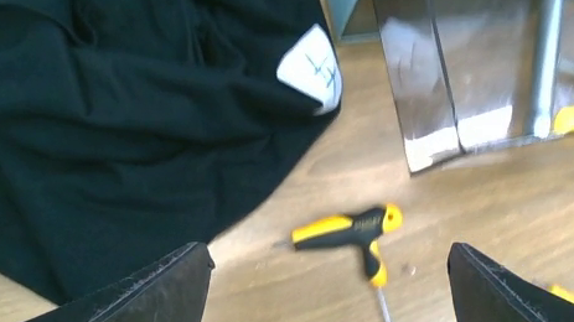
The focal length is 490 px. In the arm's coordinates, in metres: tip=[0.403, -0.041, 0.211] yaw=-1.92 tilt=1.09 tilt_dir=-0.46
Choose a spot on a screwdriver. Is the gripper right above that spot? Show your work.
Screwdriver: pixel (358, 230)
Going straight down, the gripper lands at: (280, 275)
Gap right in the image ~ 0.051 m
Gap up in the image ~ 0.029 m
Image right, in the arm's axes = (cos(yaw), sin(yaw)) = (cos(-1.92), sin(-1.92)) = (-0.342, -0.940)
Image up, in the arm's axes = (-sin(yaw), cos(yaw)) = (0.940, -0.342)
Move = gap right * image right + gap up * image up = 0.051 * (-0.342, -0.940) + 0.029 * (0.940, -0.342) = (0.010, -0.058) m
New position = tip + move = (0.403, -0.041) + (0.010, -0.058) = (0.413, -0.099) m
Distance to move = sqrt(0.010**2 + (-0.058)**2) = 0.059 m
Lined up (within 0.02 m)? 0.059 >= 0.02, so no
